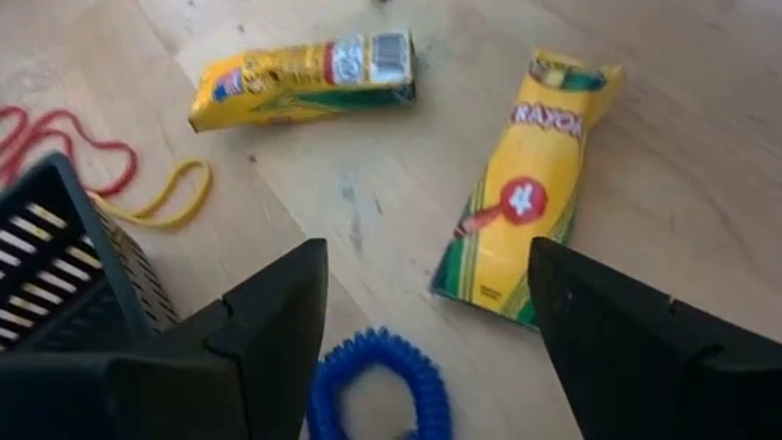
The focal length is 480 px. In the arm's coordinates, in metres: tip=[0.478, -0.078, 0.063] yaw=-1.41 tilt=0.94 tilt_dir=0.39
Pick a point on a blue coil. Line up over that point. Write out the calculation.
Blue coil: at (375, 384)
Spot straight below the gripper: (467, 320)
Offset right in the image: about -0.031 m
Offset up in the image: about -0.018 m
Image right, in the arm's axes = (cos(yaw), sin(yaw)) = (cos(-1.41), sin(-1.41)) = (0.160, -0.987)
Image up, in the arm's axes = (-sin(yaw), cos(yaw)) = (0.987, 0.160)
Move = offset right * image right + offset up * image up = -0.031 * (0.160, -0.987) + (-0.018) * (0.987, 0.160) = (-0.023, 0.028) m
Goal = tip + move = (0.478, -0.078) + (-0.023, 0.028) = (0.455, -0.050) m
Length of the move = sqrt((-0.023)^2 + 0.028^2) = 0.036 m
Lined up before moving (within 0.02 m)? 0.036 >= 0.02, so no
